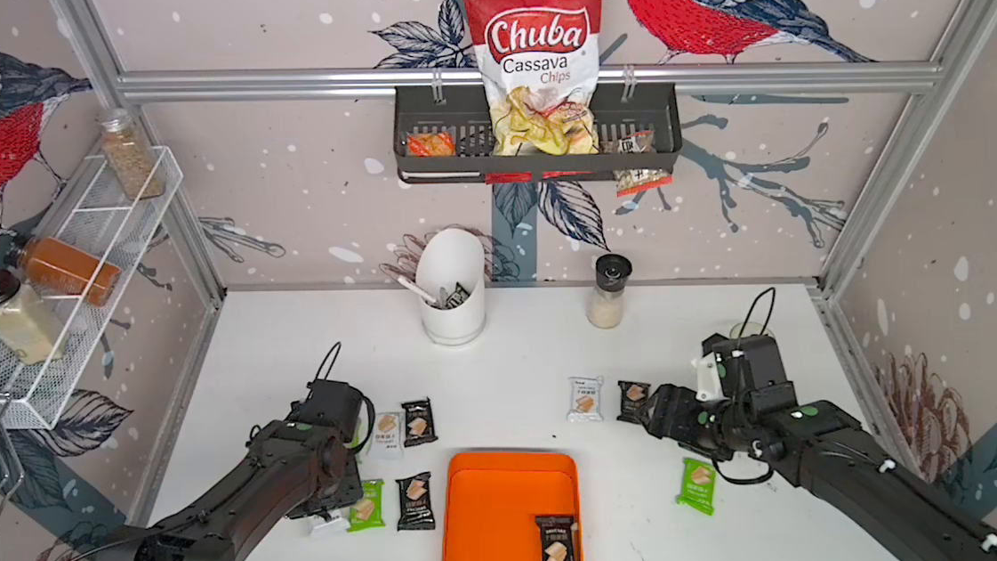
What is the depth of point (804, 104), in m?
1.01
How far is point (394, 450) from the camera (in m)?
0.99
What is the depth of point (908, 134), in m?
1.00
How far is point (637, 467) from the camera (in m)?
0.98
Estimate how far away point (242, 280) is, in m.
1.25
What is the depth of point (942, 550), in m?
0.47
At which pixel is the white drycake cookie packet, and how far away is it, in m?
(587, 391), 1.054 m
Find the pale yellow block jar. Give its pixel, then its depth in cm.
(12, 308), 65.6 cm
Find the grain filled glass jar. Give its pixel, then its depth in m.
(140, 178), 0.863 m
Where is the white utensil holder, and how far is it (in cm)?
(451, 264), 108.6 cm
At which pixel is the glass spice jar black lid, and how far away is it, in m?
(607, 305), 1.134 m
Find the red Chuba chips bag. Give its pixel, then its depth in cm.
(537, 36), 81.8 cm
